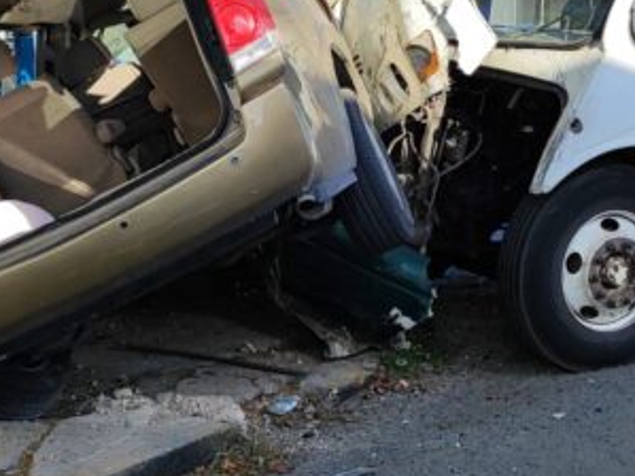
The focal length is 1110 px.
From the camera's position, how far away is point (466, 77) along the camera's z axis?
213 inches

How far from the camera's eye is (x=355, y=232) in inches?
184

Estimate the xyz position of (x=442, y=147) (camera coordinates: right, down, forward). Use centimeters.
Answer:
(62, -44, 542)

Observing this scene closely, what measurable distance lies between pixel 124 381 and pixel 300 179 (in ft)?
6.30

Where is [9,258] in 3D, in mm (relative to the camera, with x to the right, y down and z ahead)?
(-1062, 64, 4009)

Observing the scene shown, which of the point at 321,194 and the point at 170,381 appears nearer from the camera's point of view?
the point at 321,194

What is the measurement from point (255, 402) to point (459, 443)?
1.00 m

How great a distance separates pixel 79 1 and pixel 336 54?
1.97 m

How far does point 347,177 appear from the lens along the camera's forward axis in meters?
4.18

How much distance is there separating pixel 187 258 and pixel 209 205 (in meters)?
0.23

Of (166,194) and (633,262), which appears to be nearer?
(166,194)

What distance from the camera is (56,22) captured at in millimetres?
6204

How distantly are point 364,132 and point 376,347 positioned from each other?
1.63 meters

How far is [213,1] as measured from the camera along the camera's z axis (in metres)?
3.96

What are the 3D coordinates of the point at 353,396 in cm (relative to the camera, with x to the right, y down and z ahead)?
(18, 75, 537)

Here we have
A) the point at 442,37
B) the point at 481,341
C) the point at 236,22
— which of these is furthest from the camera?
the point at 481,341

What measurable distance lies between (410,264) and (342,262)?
337 millimetres

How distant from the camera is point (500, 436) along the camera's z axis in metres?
4.76

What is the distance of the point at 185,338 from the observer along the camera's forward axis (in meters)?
6.01

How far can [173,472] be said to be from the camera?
177 inches

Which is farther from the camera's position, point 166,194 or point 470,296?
point 470,296

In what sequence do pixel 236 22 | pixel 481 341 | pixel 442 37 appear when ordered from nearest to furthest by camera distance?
pixel 236 22 → pixel 442 37 → pixel 481 341

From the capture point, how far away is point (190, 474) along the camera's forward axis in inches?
178
